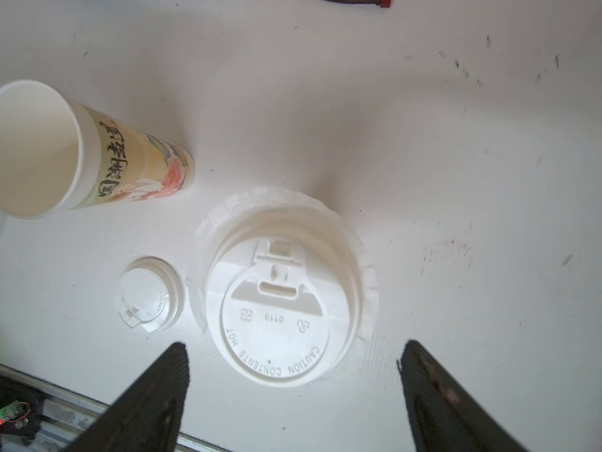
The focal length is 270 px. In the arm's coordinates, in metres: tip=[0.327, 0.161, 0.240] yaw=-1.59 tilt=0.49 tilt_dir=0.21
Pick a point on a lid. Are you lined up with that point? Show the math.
Lid: at (274, 302)
Spot straight below the gripper: (303, 304)
Gap right in the picture ≈ -0.017 m
Gap up in the picture ≈ 0.000 m
Picture right, in the arm's axes = (cos(yaw), sin(yaw)) = (cos(-1.59), sin(-1.59)) = (-0.019, -1.000)
Picture up, in the arm's axes = (-sin(yaw), cos(yaw)) = (1.000, -0.019)
Move = gap right × picture right + gap up × picture up = -0.017 × (-0.019, -1.000) + 0.000 × (1.000, -0.019) = (0.000, 0.017) m
Target = tip + move = (0.327, 0.161) + (0.000, 0.017) = (0.327, 0.178) m
Length of the move = √(0.000² + 0.017²) = 0.017 m
Lined up (within 0.02 m)? 0.017 < 0.02, so yes
